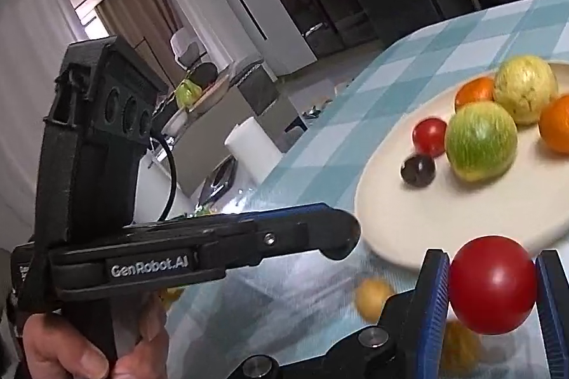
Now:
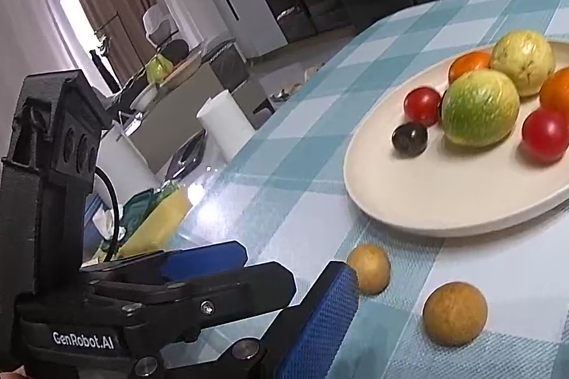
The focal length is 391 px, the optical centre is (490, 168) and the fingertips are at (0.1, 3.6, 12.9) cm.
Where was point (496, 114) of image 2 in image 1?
[494, 147]
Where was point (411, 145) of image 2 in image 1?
[419, 177]
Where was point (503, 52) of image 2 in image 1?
[503, 80]
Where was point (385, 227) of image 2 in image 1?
[390, 264]
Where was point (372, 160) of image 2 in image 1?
[382, 194]
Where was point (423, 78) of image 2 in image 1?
[435, 104]
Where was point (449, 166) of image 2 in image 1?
[452, 199]
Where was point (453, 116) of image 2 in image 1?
[454, 150]
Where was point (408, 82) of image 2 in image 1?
[421, 108]
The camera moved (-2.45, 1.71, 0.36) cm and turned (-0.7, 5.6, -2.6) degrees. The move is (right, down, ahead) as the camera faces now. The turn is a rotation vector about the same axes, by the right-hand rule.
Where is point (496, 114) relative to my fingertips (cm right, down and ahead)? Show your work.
In image 1: (494, 147)
Lens distortion: small
With the camera's turn undone = (494, 147) rotated by (0.7, -5.6, 2.6) degrees = (457, 141)
Shift in x = 457 - 496 = -39 px
Pixels from centre = 457 - 490 = -33 px
Depth = (focal length * move right - pixels from centre * move ahead) / shift = (391 * (-2.45) - (-33) * 0.36) / (-39) = (-957.95 - (-11.88)) / (-39) = -946.07 / (-39) = 24.3 cm
Right of the camera = (x - centre x) * depth / focal length = (496 - 490) * 24.3 / 391 = 0.4 cm
Down from the camera = (y - centre y) * depth / focal length = (114 - 168) * 24.3 / 391 = -3.4 cm
Offset = (right, down, depth) - fingertips = (0.4, -3.4, 24.3) - (0.1, 3.6, 12.9) = (0.3, -7.0, 11.4) cm
Between the fingers? no
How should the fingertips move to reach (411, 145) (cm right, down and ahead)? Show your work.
In image 1: (419, 177)
Lens distortion: small
With the camera's turn undone = (419, 177) rotated by (0.7, -5.6, 2.6) degrees = (378, 168)
Shift in x = 378 - 411 = -33 px
Pixels from centre = 378 - 490 = -112 px
Depth = (focal length * move right - pixels from centre * move ahead) / shift = (391 * (-2.45) - (-112) * 0.36) / (-33) = (-957.95 - (-40.32)) / (-33) = -917.63 / (-33) = 27.8 cm
Right of the camera = (x - centre x) * depth / focal length = (411 - 490) * 27.8 / 391 = -5.6 cm
Down from the camera = (y - centre y) * depth / focal length = (145 - 168) * 27.8 / 391 = -1.6 cm
Offset = (right, down, depth) - fingertips = (-5.6, -1.6, 27.8) - (0.1, 3.6, 12.9) = (-5.7, -5.2, 14.9) cm
Between the fingers? no
